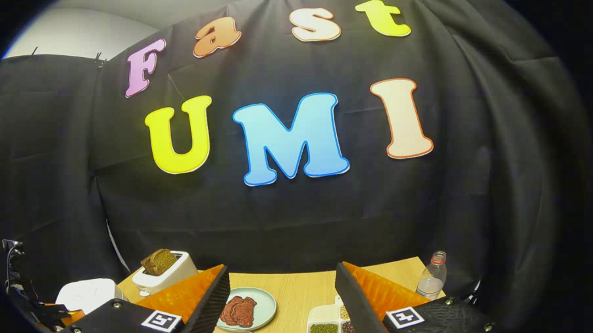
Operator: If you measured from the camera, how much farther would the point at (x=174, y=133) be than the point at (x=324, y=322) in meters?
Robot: 0.338 metres.
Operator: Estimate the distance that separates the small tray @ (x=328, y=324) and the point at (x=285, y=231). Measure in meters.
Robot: 0.385 metres.
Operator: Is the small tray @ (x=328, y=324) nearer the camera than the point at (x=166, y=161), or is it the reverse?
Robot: The small tray @ (x=328, y=324).
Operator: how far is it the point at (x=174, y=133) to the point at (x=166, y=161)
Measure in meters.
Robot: 0.127 metres.
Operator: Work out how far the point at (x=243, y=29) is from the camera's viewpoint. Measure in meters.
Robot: 0.673 metres.
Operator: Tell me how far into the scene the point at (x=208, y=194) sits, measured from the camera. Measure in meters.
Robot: 0.710 metres.
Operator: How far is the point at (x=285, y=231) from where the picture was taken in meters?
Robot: 0.685 metres.
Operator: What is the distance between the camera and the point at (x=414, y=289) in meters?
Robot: 0.416 metres.
